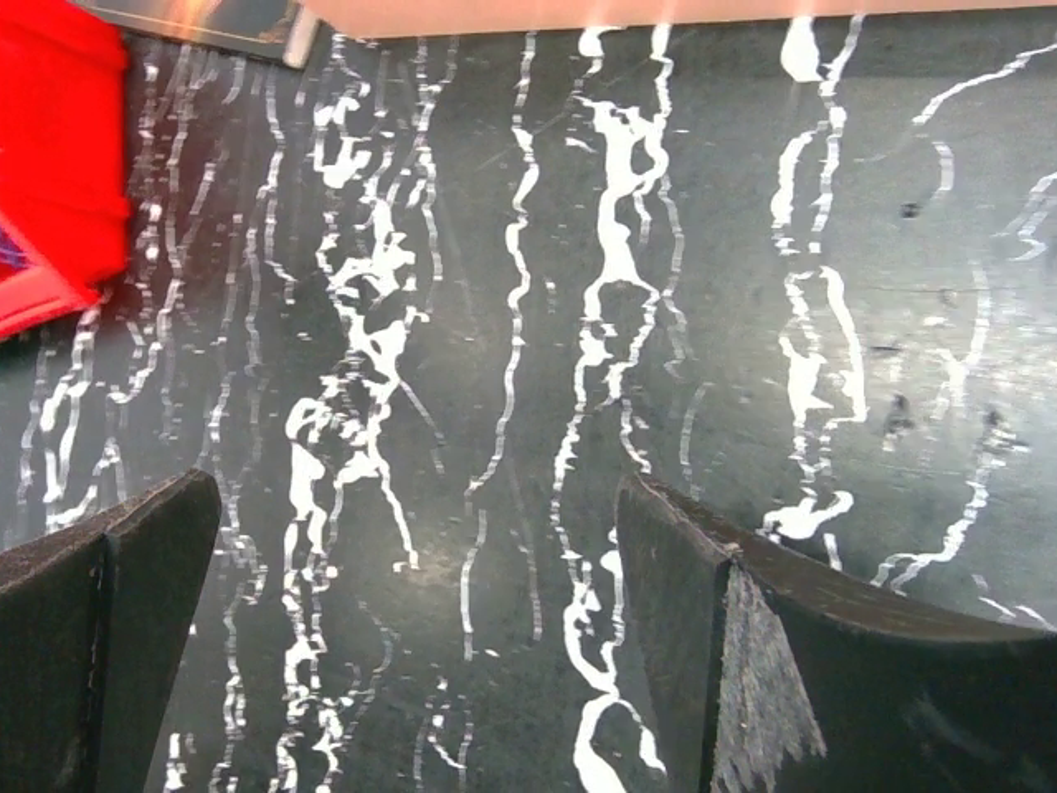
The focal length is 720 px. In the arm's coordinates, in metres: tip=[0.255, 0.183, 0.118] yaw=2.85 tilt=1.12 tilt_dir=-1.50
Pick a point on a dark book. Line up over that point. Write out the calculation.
Dark book: pixel (255, 37)
Going straight down, the gripper lands at: (610, 489)
Error right in the image ≈ -0.158 m
Error up in the image ≈ 0.215 m
Image right, in the arm's axes = (cos(yaw), sin(yaw)) = (cos(2.85), sin(2.85)) = (-0.958, 0.287)
Image up, in the arm's axes = (-sin(yaw), cos(yaw)) = (-0.287, -0.958)
Move = error right * image right + error up * image up = -0.158 * (-0.958, 0.287) + 0.215 * (-0.287, -0.958) = (0.090, -0.251) m
New position = tip + move = (0.255, 0.183) + (0.090, -0.251) = (0.345, -0.068) m
Length of the move = sqrt(0.090^2 + (-0.251)^2) = 0.267 m
Lined up to begin with (within 0.02 m)? 0.267 >= 0.02, so no
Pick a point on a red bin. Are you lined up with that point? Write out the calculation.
Red bin: pixel (2, 207)
Going straight down, the gripper lands at: (610, 489)
Error right in the image ≈ -0.255 m
Error up in the image ≈ 0.133 m
Image right, in the arm's axes = (cos(yaw), sin(yaw)) = (cos(2.85), sin(2.85)) = (-0.958, 0.287)
Image up, in the arm's axes = (-sin(yaw), cos(yaw)) = (-0.287, -0.958)
Move = error right * image right + error up * image up = -0.255 * (-0.958, 0.287) + 0.133 * (-0.287, -0.958) = (0.206, -0.201) m
New position = tip + move = (0.255, 0.183) + (0.206, -0.201) = (0.461, -0.018) m
Length of the move = sqrt(0.206^2 + (-0.201)^2) = 0.288 m
Lined up (within 0.02 m)? 0.288 >= 0.02, so no
